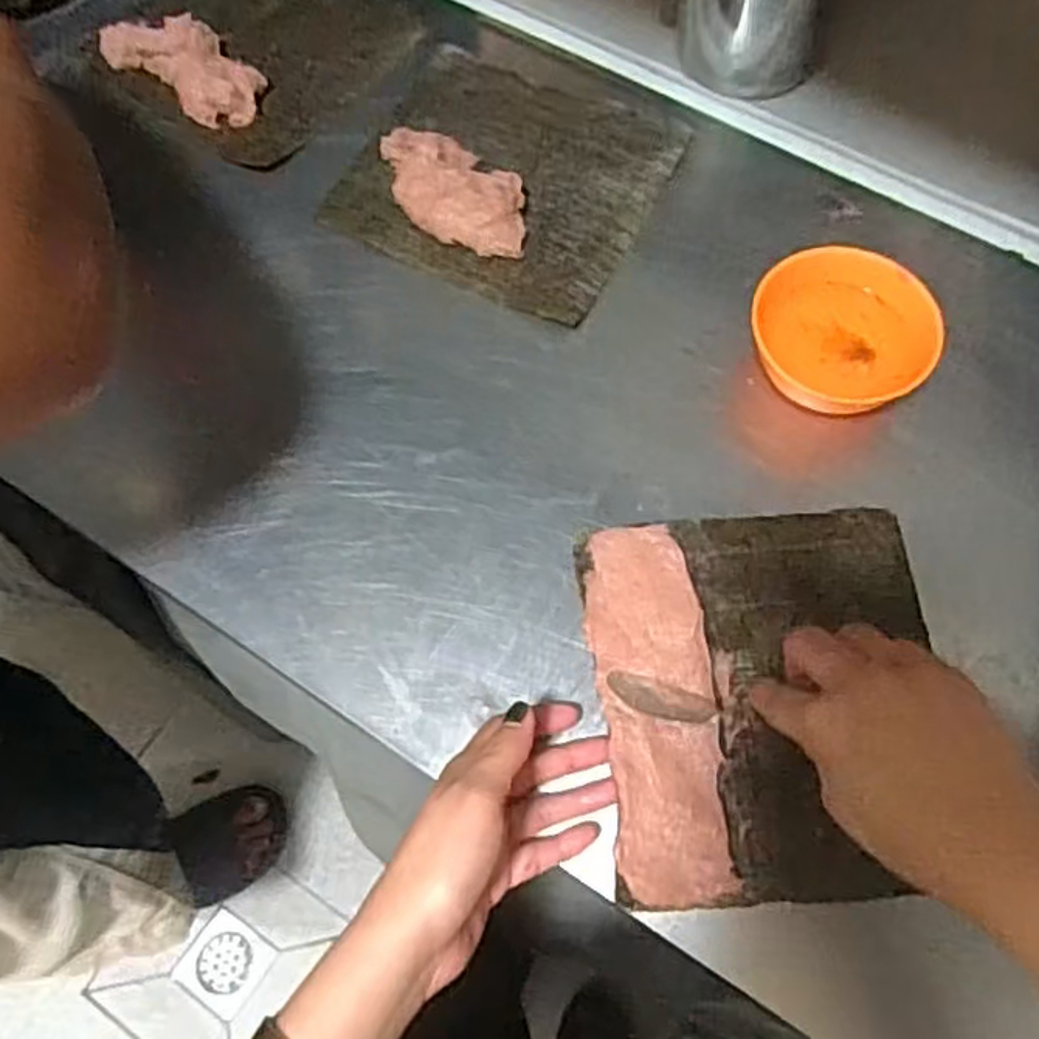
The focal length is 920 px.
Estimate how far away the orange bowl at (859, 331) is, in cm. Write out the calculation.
Opposite edges: (750, 331), (945, 331)
Physical size ≈ 11.4 cm
Size in the image = 945 - 750 = 195 px
Depth = focal length × physical size / size in the image = 920 × 11.4 / 195 = 53.8 cm
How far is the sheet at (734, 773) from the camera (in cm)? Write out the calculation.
Opposite edges: (744, 516), (744, 907)
Physical size ≈ 20.4 cm
Size in the image = 907 - 516 = 391 px
Depth = focal length × physical size / size in the image = 920 × 20.4 / 391 = 48.0 cm
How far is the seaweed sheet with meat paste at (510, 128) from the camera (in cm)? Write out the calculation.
Opposite edges: (367, 144), (626, 256)
Physical size ≈ 19.0 cm
Size in the image = √((626 - 367)² + (256 - 144)²) = 282 px
Depth = focal length × physical size / size in the image = 920 × 19.0 / 282 = 62.0 cm
